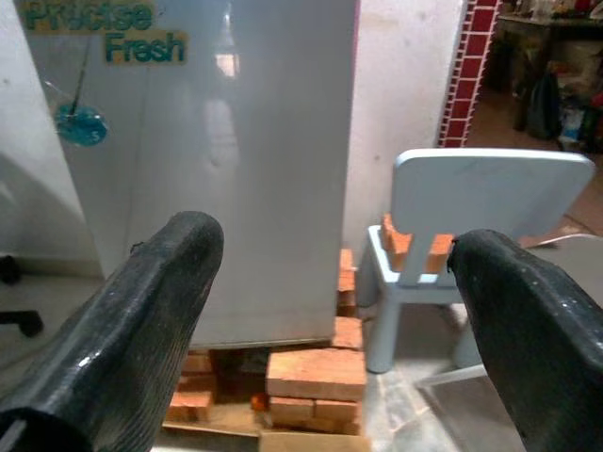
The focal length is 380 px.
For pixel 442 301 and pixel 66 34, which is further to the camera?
pixel 442 301

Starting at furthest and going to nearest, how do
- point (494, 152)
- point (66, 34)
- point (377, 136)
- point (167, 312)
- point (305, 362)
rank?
point (377, 136)
point (305, 362)
point (494, 152)
point (66, 34)
point (167, 312)

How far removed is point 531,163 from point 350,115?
342mm

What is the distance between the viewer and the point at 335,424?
78.7cm

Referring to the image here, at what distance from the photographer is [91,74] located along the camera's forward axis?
49.2cm

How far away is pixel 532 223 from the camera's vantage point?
72.1 cm

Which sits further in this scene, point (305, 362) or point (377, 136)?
point (377, 136)

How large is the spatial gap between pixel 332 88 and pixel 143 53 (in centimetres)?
25.1

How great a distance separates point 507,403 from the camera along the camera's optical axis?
0.080 metres

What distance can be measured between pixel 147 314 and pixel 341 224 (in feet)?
1.940

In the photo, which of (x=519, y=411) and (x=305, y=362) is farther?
(x=305, y=362)

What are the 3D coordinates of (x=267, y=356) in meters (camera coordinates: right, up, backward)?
(-0.088, -0.338, -0.960)

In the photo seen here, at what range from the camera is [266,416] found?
0.842 metres

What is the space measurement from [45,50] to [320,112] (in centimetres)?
36.4

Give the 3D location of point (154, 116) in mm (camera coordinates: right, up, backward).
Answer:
(-203, 148, -524)

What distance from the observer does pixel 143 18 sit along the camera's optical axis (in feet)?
1.514

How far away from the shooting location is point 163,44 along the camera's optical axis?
1.567ft

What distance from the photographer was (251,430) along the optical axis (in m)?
0.775

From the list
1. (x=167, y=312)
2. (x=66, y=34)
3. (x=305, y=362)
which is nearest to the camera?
(x=167, y=312)

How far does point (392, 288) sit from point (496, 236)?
775mm

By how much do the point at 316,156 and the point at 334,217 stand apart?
0.375 feet

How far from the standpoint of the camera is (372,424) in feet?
2.742

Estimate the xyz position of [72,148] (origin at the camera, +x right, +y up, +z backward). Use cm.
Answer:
(-33.0, 10.8, -54.2)
